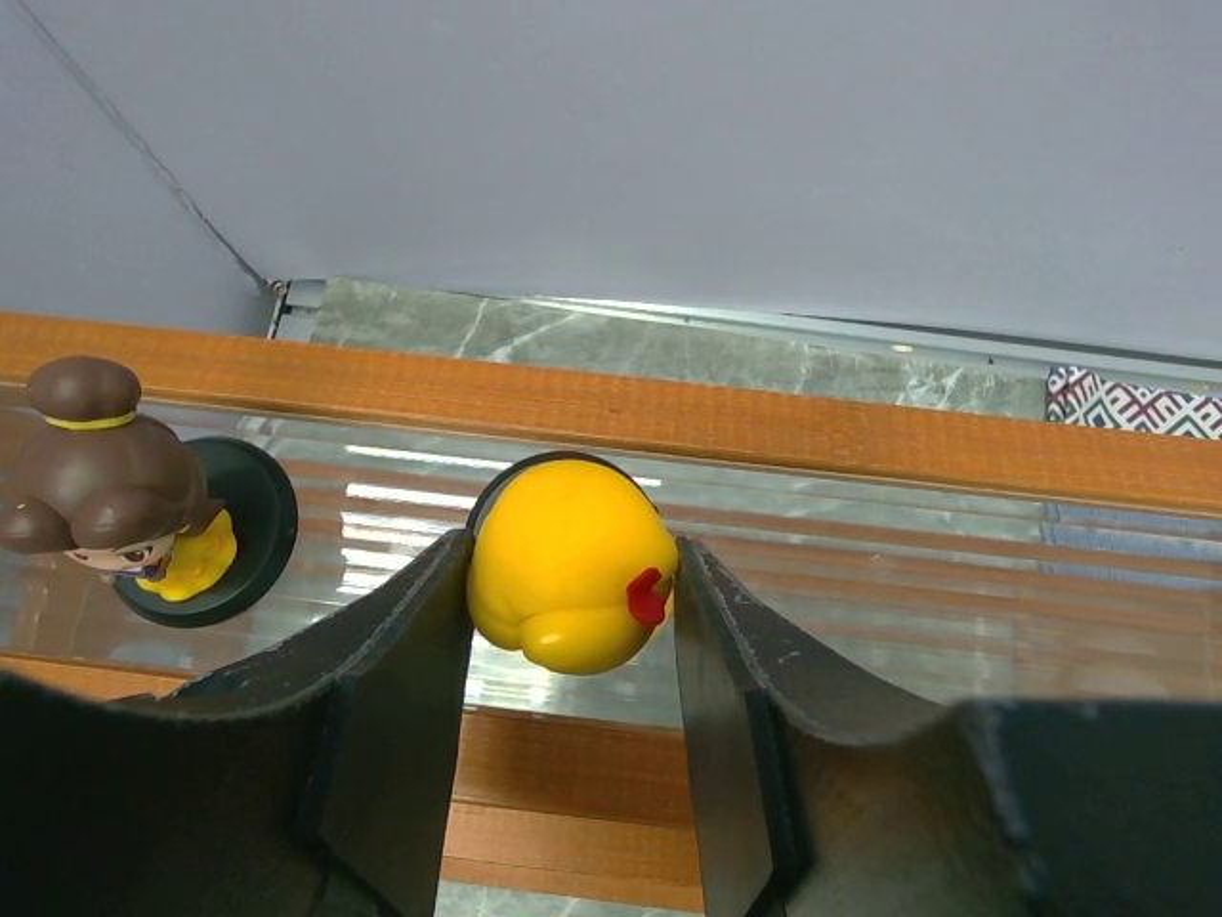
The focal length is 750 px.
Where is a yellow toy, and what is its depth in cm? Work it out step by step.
Pixel: (564, 583)
Edges: (472, 563), (676, 563)
Size in the image = 676 − 472 = 204 px
Actual size ≈ 3.5 cm
Depth = focal length × actual size ÷ size in the image = 750 × 3.5 ÷ 204 = 12.9 cm
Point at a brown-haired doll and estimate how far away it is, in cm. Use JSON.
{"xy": [105, 497], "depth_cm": 13.0}
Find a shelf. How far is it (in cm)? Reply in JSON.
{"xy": [764, 411], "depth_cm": 19.0}
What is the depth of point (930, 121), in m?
0.345
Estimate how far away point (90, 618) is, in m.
0.179
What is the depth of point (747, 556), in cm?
19.3
